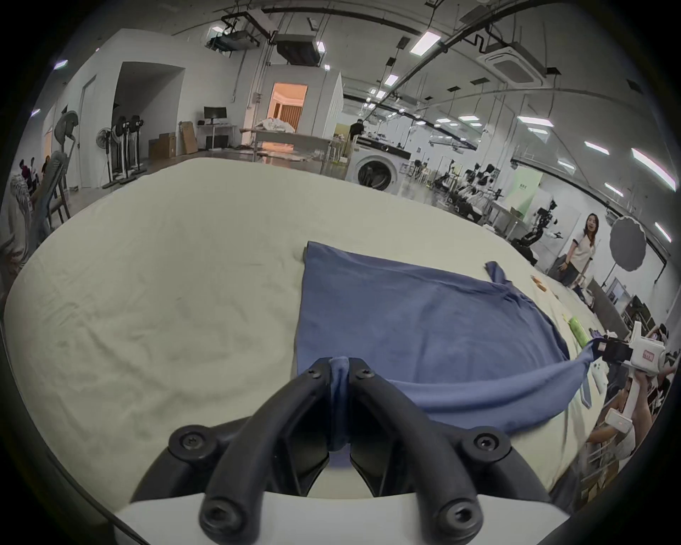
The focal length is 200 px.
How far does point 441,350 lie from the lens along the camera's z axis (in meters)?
0.251

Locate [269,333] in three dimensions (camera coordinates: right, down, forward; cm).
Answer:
(-8.0, 6.8, 21.0)

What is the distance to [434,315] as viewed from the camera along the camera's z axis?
30.4 cm

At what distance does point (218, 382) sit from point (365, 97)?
29.892 ft

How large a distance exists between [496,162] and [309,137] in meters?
6.991

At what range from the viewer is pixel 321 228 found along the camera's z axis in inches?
17.30

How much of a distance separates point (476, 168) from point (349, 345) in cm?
662.3

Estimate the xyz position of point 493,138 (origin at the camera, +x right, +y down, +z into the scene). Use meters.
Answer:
(5.157, -4.543, 4.453)

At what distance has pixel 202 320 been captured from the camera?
0.192m

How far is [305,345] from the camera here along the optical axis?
206mm

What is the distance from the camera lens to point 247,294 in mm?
243

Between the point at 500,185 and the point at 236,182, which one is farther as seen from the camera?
the point at 500,185

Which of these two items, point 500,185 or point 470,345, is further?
point 500,185

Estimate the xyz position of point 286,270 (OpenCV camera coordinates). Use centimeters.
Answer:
(-8.3, -0.4, 29.9)

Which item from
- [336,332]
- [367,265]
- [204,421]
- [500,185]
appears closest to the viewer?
[204,421]

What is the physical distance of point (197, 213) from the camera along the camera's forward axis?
361 mm

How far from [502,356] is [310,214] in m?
0.520

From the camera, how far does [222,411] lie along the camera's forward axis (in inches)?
5.08

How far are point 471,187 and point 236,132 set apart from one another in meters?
7.000

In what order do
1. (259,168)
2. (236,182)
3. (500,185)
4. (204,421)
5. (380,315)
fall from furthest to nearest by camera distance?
(500,185) > (259,168) > (236,182) > (380,315) > (204,421)

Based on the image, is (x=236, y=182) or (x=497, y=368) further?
(x=236, y=182)

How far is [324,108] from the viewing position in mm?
4996

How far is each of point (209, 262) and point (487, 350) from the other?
47.4cm
